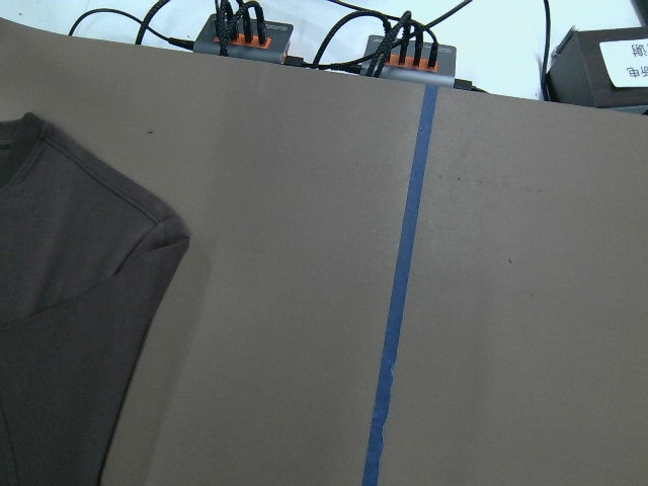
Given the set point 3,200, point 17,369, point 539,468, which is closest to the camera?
point 539,468

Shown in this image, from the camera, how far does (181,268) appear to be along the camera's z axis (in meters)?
0.347

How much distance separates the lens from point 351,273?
34.1 cm

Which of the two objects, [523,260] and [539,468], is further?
[523,260]

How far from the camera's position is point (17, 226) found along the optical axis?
0.359m

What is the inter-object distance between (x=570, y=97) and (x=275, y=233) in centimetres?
31.7

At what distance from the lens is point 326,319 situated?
0.333 metres

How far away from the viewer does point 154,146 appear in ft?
1.227

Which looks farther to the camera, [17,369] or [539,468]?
[17,369]

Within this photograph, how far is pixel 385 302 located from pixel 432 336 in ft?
0.132

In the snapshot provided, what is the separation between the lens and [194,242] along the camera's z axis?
352mm

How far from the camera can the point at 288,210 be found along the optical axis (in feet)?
1.168

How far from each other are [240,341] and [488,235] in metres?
0.196

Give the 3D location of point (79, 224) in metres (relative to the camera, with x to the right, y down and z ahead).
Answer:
(-0.188, -0.013, 0.358)

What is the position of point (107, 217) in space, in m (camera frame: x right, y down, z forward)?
(-0.166, -0.019, 0.358)

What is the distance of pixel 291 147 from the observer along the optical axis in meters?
0.370

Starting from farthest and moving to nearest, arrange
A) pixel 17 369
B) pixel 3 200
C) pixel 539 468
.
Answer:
pixel 3 200, pixel 17 369, pixel 539 468

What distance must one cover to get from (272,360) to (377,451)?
91mm

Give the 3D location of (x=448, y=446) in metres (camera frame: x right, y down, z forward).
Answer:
(0.081, 0.135, 0.308)

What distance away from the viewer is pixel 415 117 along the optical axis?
1.228 feet

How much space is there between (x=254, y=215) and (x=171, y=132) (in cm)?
10.0

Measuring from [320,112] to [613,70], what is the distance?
26.6 cm

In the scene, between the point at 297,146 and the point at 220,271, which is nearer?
the point at 220,271
